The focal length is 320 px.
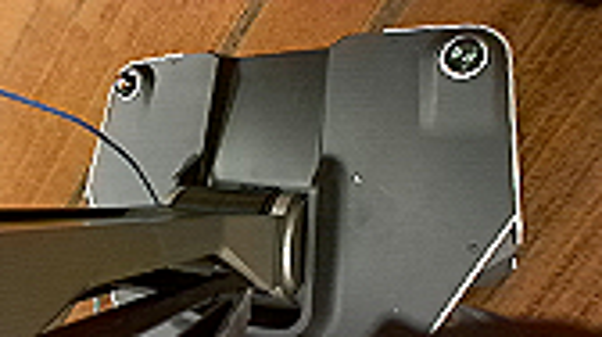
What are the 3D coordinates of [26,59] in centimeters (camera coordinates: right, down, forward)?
(-92.1, -36.9, 108.9)

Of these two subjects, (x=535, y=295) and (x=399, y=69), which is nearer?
(x=399, y=69)

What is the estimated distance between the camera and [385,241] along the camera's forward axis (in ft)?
1.279

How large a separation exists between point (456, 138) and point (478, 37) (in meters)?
0.132

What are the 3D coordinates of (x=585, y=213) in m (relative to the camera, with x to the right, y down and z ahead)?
(0.494, 0.078, 0.559)

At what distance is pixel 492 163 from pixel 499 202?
46 millimetres

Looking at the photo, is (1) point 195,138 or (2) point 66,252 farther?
(1) point 195,138

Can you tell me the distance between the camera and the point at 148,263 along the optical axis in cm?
20.1

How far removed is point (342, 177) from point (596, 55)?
0.544m

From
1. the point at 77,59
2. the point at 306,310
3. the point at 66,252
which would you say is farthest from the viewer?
the point at 77,59

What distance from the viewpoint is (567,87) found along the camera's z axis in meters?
0.579

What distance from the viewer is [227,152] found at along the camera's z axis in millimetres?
540

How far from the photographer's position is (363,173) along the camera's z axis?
413mm

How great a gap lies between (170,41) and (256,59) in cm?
50.1

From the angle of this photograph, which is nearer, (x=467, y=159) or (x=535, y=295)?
(x=467, y=159)

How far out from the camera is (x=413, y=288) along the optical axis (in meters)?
0.372

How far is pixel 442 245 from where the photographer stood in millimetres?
375

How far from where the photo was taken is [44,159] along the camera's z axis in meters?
1.033

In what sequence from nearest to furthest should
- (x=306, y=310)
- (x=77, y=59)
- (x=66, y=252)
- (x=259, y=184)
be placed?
1. (x=66, y=252)
2. (x=306, y=310)
3. (x=259, y=184)
4. (x=77, y=59)

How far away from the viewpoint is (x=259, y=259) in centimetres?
31.2

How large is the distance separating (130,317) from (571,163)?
0.698m

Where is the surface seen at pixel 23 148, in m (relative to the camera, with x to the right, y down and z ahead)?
(-0.916, -0.065, 1.069)

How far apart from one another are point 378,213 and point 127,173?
42.5cm
